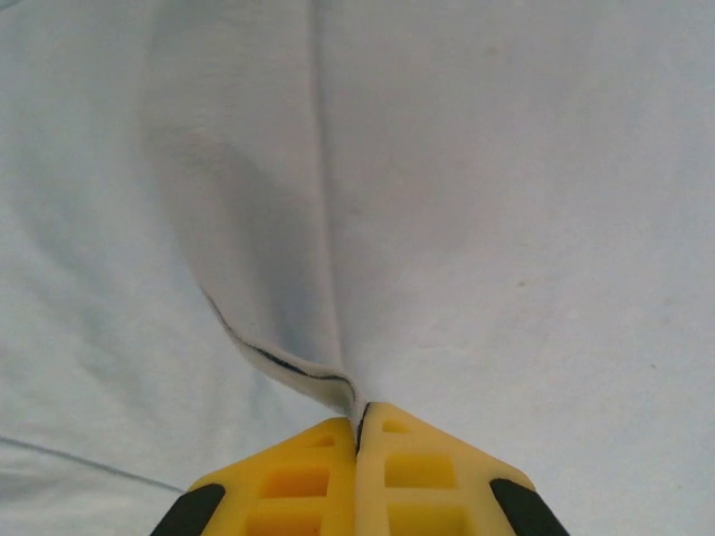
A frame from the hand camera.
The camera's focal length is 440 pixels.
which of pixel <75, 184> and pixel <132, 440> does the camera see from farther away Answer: Pixel <132, 440>.
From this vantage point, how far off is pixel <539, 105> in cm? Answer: About 12.8 centimeters.
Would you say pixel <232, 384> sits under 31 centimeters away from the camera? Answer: Yep.
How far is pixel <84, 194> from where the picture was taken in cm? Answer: About 11.8 centimeters.
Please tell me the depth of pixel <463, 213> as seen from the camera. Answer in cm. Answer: About 13.4 centimeters.
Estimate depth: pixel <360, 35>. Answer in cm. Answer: About 11.6 centimeters.
